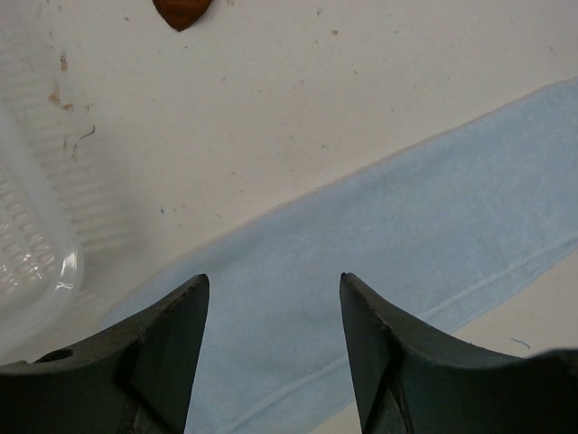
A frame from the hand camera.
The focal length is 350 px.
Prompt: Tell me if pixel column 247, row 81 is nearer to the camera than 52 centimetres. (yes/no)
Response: yes

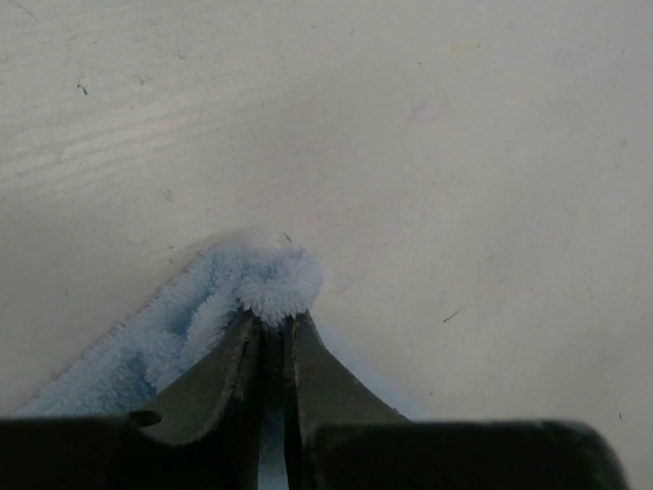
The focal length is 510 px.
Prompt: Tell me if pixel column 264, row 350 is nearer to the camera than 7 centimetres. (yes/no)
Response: no

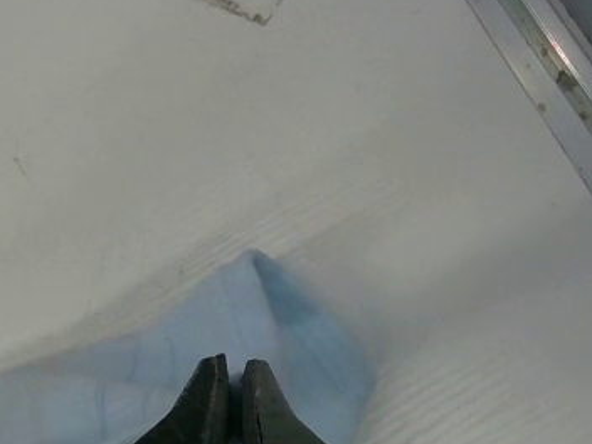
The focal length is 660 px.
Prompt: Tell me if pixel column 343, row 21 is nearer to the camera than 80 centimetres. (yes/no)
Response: yes

